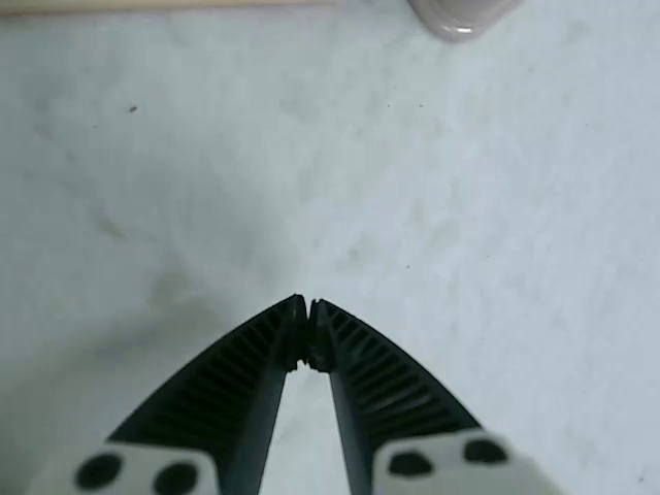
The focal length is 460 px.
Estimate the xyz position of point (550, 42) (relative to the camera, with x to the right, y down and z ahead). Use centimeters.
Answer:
(9.9, -9.7, 22.0)

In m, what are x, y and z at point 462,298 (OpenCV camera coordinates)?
(0.052, 0.021, 0.197)

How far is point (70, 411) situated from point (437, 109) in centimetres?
16.9

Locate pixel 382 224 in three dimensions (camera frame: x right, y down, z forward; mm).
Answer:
(16, -9, 182)

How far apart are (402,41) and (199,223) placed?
10.8 centimetres

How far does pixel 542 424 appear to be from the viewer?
21.6cm

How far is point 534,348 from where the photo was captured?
214 mm

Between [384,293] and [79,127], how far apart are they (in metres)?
0.118

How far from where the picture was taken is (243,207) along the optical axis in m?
0.162

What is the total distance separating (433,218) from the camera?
0.191 metres

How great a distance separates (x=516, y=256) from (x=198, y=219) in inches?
5.40

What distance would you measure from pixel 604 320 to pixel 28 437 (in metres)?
0.244

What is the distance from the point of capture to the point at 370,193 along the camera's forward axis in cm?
18.0

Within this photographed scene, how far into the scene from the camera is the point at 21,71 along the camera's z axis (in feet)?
0.457

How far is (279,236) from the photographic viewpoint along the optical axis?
16.7 cm

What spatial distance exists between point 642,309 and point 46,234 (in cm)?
27.0

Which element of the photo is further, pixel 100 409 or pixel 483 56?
pixel 483 56

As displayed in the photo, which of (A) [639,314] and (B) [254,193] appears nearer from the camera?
(B) [254,193]

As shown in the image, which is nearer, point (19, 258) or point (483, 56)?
point (19, 258)

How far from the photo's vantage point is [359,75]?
0.179m

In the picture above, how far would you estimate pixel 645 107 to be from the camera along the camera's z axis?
246 mm
